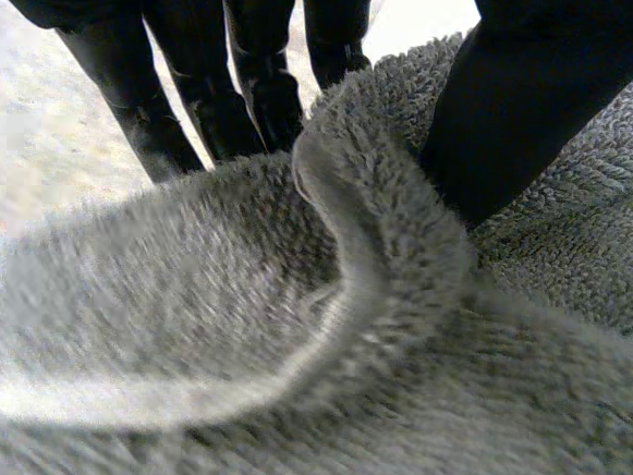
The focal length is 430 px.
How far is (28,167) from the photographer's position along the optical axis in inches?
18.62

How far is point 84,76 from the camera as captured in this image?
491 millimetres

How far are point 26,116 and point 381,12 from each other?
1.609 feet

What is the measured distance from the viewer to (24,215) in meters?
0.47

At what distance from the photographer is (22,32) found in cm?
46.0

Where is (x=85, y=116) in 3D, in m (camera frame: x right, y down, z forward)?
(-0.267, -0.141, 0.495)

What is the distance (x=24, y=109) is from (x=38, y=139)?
34 mm

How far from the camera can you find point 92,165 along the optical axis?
502 mm

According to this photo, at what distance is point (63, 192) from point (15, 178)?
0.155ft

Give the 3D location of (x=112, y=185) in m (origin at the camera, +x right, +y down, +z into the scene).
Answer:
(-0.244, -0.062, 0.513)

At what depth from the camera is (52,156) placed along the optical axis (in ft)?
1.58

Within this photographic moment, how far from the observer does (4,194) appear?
0.47 metres

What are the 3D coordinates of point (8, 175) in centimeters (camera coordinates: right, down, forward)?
(-33.5, -6.7, 46.5)

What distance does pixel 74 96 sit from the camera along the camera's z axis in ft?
1.60

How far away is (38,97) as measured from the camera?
0.47 metres
